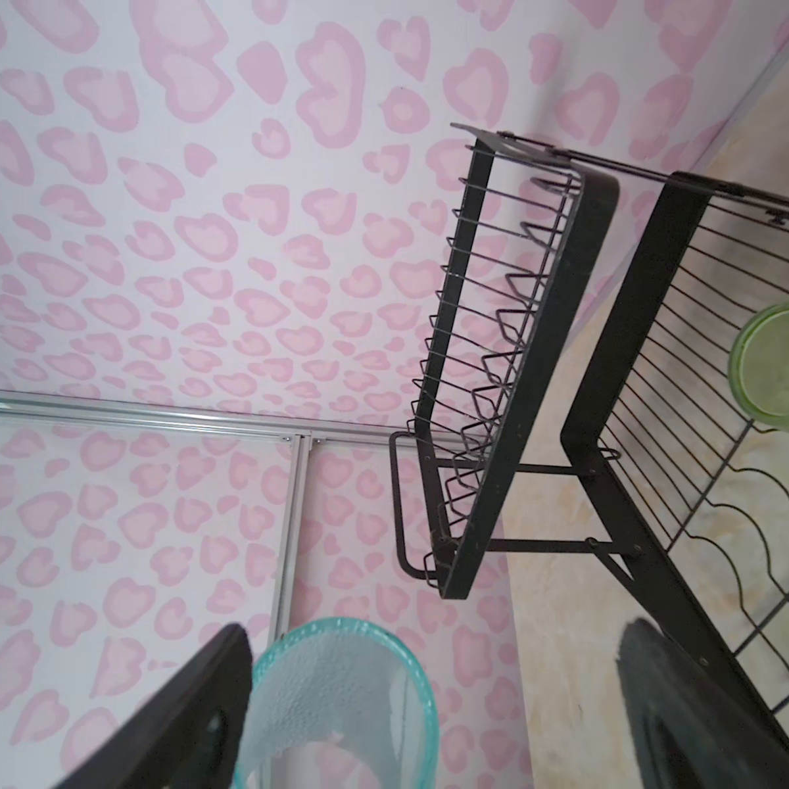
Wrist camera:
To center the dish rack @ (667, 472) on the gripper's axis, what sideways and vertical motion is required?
0.234m to the right, 0.170m down.
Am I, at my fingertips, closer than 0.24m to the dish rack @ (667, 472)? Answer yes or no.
No.
